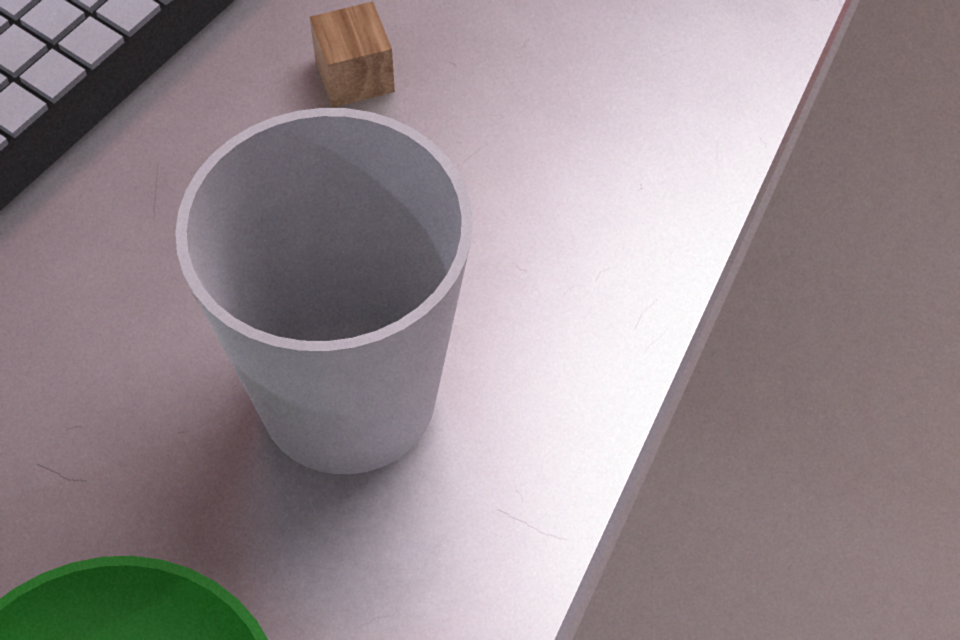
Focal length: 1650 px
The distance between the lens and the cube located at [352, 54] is 0.570 meters.
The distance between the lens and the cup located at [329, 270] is 0.515 meters.
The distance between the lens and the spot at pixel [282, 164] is 0.475 meters.
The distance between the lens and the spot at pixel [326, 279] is 0.518 meters.
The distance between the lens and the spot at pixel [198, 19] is 0.599 meters.
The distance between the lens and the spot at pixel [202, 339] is 0.537 meters.
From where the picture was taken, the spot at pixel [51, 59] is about 0.577 meters away.
